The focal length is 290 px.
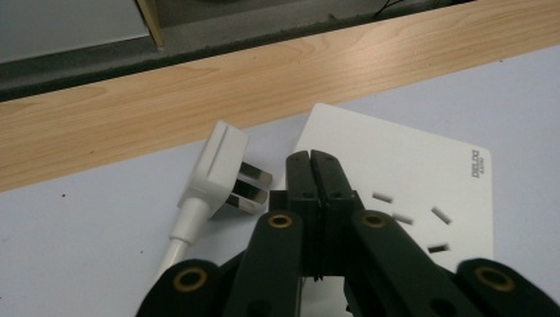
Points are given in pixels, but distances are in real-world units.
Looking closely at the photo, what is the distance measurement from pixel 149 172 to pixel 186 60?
114.0 centimetres

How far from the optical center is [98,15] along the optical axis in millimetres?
1044

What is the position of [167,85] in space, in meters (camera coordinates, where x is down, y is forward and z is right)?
(-0.056, 0.221, -0.087)

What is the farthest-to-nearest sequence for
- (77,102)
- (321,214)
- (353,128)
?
(77,102), (353,128), (321,214)

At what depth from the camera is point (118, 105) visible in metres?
0.21

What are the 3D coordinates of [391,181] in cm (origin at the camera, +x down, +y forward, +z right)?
(1.0, 12.1, 4.8)

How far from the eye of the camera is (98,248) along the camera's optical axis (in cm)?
13.1

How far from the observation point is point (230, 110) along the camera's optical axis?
0.21 m

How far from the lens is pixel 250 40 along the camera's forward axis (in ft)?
4.07

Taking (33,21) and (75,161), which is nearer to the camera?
(75,161)

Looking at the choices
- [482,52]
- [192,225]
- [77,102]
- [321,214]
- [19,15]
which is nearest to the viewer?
[321,214]

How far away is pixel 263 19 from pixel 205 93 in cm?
126.3

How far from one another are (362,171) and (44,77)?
4.598 ft

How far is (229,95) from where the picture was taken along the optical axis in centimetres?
21.5

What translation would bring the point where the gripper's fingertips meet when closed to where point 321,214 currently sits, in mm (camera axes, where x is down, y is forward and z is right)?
(9, -34, 1)

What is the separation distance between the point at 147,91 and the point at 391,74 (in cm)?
19.1

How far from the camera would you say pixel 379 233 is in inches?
2.61

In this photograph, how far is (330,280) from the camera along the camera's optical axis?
8.3 centimetres

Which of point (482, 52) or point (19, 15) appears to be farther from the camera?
point (19, 15)

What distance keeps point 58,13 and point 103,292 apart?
1.26 meters

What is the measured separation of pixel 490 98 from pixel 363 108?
0.08 m

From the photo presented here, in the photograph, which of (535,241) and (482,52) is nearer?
(535,241)

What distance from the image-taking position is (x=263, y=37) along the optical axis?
125.2 centimetres

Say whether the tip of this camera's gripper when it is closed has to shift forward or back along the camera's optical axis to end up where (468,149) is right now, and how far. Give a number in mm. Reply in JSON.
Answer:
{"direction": "forward", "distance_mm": 18}

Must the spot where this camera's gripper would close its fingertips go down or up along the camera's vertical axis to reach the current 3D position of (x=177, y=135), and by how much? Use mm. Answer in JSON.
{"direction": "up", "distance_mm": 22}

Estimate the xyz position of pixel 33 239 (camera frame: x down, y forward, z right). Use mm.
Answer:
(39, 134, -116)

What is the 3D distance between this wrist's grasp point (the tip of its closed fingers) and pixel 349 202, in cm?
3.8
